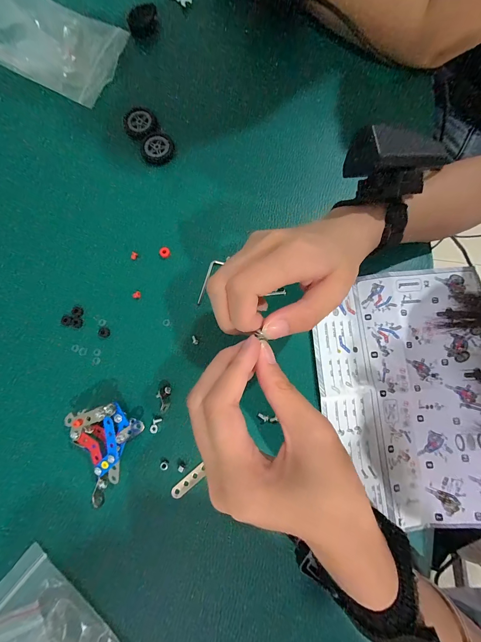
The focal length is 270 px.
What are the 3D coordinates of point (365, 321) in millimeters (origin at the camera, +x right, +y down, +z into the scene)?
(124, 0, 267)

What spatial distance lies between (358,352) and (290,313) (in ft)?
0.454

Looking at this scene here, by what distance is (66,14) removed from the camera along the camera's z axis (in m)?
0.308

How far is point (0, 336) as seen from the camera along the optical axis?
29.0cm

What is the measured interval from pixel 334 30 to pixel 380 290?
1.049ft

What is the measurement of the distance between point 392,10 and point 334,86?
0.346 ft

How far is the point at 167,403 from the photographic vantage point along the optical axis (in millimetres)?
250

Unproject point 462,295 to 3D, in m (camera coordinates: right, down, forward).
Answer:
(0.218, -0.025, 0.266)

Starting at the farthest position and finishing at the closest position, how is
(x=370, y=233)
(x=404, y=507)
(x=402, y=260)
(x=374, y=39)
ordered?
1. (x=374, y=39)
2. (x=402, y=260)
3. (x=404, y=507)
4. (x=370, y=233)

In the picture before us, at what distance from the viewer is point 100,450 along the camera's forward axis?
0.229 meters

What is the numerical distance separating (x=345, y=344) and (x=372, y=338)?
0.090 feet

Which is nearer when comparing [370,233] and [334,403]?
[370,233]

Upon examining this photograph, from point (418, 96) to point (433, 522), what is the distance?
1.750ft

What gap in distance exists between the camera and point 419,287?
26.8cm

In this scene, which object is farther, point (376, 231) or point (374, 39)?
point (374, 39)

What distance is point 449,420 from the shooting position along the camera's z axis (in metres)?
0.250

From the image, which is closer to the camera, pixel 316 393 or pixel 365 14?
pixel 316 393

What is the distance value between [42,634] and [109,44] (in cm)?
59.4

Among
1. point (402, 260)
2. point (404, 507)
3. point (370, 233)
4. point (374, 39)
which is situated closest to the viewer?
point (370, 233)

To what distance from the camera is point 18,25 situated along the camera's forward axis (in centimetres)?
30.3

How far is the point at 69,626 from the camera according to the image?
0.717 ft

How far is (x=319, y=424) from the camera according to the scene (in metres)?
0.139

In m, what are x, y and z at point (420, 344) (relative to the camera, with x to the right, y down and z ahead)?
(0.174, 0.023, 0.261)
